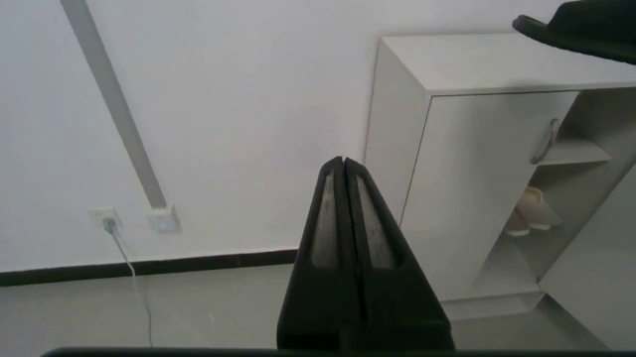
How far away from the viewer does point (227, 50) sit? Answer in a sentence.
The distance from the camera to point (227, 50) is 30 in.

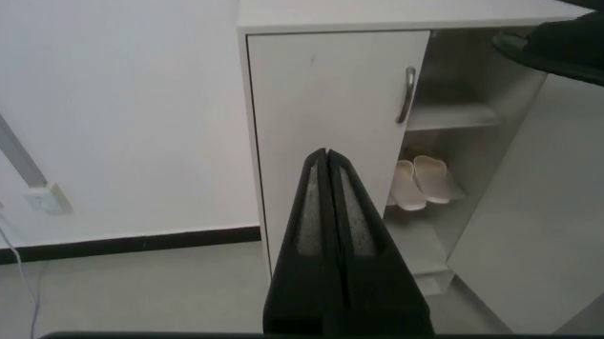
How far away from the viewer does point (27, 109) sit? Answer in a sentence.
The distance from the camera to point (27, 109) is 31 in.

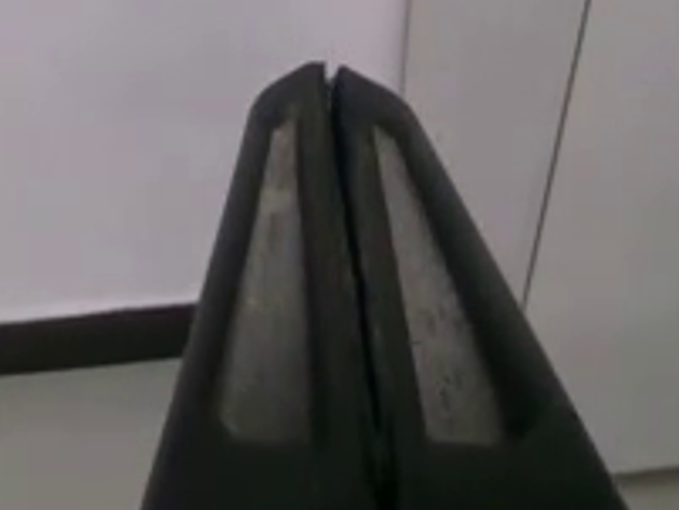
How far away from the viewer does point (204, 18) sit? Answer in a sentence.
The distance from the camera to point (204, 18) is 36 in.

